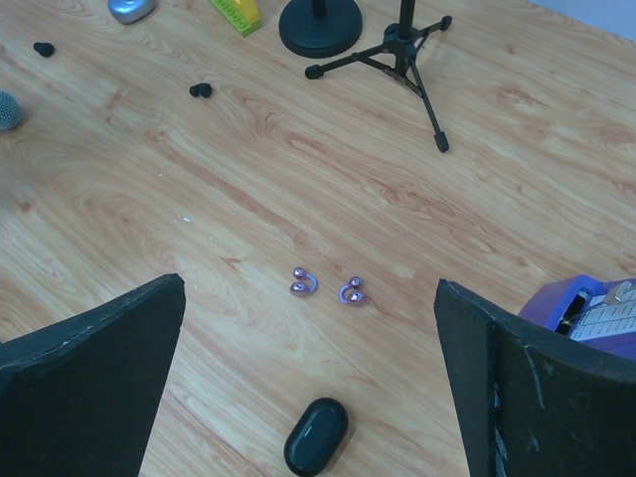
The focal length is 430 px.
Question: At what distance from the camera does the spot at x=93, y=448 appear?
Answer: Roughly 9.3 centimeters from the viewpoint.

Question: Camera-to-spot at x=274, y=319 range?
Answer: About 42.0 centimeters from the camera.

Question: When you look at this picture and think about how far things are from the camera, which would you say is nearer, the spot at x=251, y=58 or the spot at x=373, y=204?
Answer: The spot at x=373, y=204 is closest.

